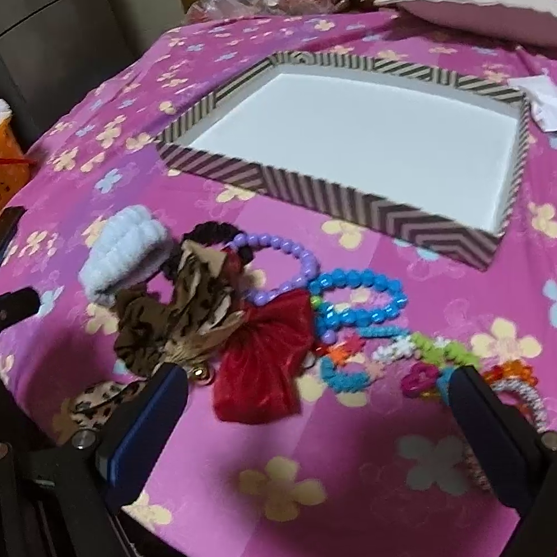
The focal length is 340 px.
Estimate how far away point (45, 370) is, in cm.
21.4
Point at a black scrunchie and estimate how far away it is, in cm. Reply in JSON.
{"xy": [207, 233], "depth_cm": 25.6}
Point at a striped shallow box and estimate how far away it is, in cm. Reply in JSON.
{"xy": [472, 246], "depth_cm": 19.9}
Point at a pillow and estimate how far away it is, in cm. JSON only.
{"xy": [497, 8], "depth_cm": 35.6}
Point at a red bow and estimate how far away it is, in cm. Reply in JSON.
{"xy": [254, 390], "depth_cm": 16.9}
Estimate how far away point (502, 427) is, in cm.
7.4
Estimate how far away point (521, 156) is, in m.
0.225
